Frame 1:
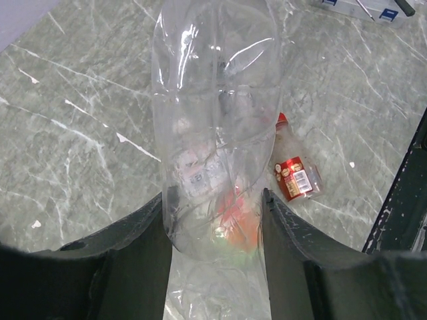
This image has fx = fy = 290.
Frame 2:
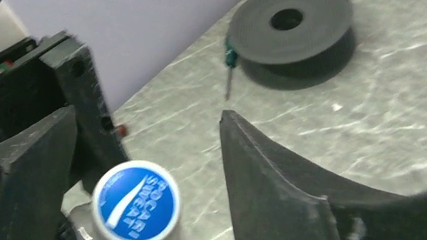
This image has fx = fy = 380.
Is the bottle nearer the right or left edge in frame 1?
Right.
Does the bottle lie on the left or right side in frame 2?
Left.
